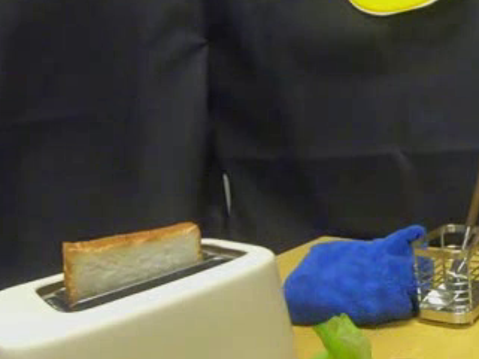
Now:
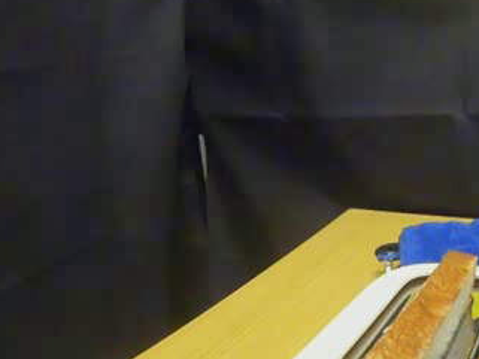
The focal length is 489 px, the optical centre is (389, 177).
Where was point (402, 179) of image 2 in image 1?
[360, 210]
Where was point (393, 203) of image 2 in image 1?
[356, 230]
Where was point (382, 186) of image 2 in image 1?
[346, 217]
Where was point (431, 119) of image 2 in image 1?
[380, 157]
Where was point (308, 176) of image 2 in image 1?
[296, 210]
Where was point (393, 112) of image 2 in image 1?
[352, 152]
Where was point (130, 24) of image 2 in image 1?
[159, 81]
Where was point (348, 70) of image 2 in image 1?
[319, 117]
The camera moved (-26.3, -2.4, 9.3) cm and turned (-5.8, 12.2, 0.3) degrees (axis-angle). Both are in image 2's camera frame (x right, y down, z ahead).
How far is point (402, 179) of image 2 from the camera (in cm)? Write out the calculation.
Same point in image 1: (360, 210)
Lens distortion: too large to triangulate
Depth by eye ~ 79.1 cm
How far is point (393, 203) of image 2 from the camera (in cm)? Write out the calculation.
Same point in image 1: (356, 230)
Lens distortion: too large to triangulate
Depth by eye ~ 80.9 cm
